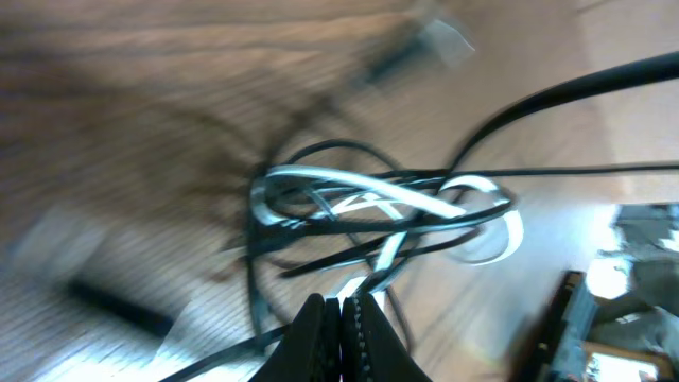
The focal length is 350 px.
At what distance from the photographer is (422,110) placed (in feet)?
1.034

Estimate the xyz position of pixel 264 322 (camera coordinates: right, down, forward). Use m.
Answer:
(-0.046, 0.077, 0.202)

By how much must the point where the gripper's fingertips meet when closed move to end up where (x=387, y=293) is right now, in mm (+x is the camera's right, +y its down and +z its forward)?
(36, 46, 173)

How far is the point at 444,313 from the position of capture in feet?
1.017

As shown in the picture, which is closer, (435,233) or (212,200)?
(212,200)

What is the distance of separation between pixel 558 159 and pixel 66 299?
586 mm

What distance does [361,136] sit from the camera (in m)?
0.264

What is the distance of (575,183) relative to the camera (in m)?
0.555

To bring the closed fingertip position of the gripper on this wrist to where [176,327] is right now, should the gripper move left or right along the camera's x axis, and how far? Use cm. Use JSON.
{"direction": "left", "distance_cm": 8.3}

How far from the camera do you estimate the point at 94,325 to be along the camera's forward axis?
15.2cm

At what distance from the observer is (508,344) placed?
14.92 inches

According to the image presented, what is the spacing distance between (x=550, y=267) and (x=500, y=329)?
0.154m

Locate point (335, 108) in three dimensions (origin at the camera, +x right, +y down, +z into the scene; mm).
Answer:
(-5, -60, 250)

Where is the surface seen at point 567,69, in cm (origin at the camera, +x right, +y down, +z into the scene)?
(37.8, -20.5, 57.4)

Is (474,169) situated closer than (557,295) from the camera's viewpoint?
Yes

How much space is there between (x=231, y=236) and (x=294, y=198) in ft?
0.147

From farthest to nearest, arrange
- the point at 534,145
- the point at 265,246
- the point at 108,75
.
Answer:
the point at 534,145
the point at 265,246
the point at 108,75

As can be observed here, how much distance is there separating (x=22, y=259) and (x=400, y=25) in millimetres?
302

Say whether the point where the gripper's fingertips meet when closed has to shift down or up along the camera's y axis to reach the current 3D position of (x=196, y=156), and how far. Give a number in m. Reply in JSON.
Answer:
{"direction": "up", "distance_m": 0.053}

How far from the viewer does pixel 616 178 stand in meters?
0.713

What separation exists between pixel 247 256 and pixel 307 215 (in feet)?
0.146

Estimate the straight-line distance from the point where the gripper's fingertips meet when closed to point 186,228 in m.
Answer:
0.117

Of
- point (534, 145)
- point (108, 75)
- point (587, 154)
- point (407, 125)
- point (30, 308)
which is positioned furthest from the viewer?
point (587, 154)

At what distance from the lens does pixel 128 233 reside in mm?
163

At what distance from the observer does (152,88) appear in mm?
175

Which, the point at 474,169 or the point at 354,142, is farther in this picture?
the point at 474,169

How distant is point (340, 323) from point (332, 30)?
22.8 cm
